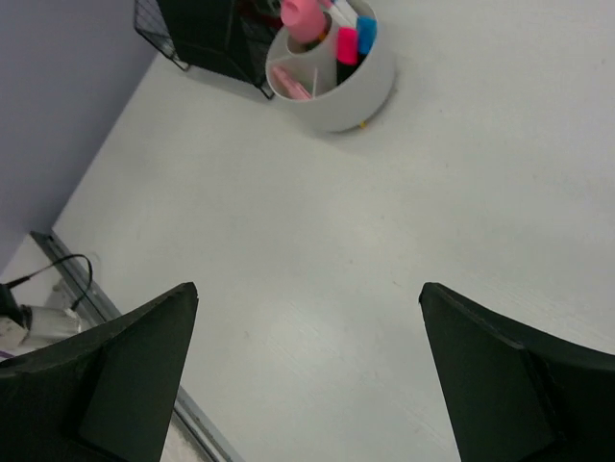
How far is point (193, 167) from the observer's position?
63.1cm

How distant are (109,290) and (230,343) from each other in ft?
0.941

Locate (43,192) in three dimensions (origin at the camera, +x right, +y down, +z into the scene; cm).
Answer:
(-56.7, -8.8, 79.0)

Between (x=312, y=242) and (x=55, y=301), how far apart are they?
21.08 inches

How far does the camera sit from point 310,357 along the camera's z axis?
439 millimetres

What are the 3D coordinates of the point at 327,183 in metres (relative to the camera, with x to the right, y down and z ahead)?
(0.020, -0.066, 0.497)

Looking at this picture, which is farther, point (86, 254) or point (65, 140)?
point (65, 140)

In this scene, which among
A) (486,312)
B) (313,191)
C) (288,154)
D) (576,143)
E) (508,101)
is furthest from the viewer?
(288,154)

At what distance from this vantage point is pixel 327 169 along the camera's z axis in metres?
0.504

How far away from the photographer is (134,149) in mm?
730

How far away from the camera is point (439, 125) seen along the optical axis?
0.447m

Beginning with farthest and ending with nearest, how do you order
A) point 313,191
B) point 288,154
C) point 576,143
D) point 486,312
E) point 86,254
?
point 86,254 → point 288,154 → point 313,191 → point 576,143 → point 486,312

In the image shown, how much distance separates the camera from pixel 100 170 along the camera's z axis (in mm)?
766

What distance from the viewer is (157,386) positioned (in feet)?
0.366

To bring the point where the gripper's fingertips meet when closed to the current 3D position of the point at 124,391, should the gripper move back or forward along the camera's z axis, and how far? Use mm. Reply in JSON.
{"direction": "back", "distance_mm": 57}

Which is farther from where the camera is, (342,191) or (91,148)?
(91,148)

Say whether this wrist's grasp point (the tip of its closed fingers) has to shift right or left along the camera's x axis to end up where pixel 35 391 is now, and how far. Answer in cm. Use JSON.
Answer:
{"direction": "left", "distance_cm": 4.5}

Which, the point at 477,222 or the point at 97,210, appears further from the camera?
the point at 97,210

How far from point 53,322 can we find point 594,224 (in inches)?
28.93

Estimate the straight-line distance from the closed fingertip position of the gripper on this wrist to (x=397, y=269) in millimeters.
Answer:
289

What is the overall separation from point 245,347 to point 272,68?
0.357 m

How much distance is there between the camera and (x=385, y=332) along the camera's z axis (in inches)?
16.01

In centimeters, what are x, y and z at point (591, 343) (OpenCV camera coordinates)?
(24.1, 9.4, 32.2)

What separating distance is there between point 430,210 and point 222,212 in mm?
305

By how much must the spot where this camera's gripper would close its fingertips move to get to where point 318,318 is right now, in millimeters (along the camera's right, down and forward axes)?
(10, 77, 300)

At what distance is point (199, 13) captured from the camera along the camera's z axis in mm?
528

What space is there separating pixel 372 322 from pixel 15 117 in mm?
754
